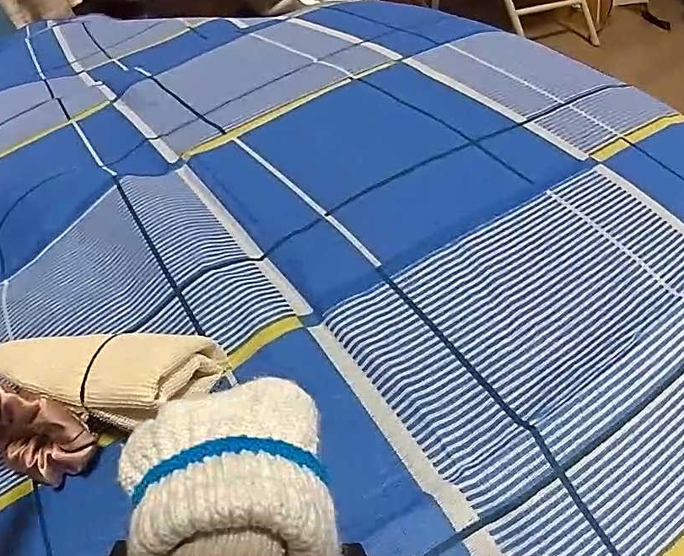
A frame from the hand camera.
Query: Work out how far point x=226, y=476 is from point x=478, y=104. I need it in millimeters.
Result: Around 274 mm.
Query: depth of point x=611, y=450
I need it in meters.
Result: Maybe 0.15 m.
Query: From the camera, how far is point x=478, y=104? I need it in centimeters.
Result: That's 30 cm.
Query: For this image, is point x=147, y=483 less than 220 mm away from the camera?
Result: Yes.
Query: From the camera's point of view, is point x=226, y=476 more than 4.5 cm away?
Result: Yes.
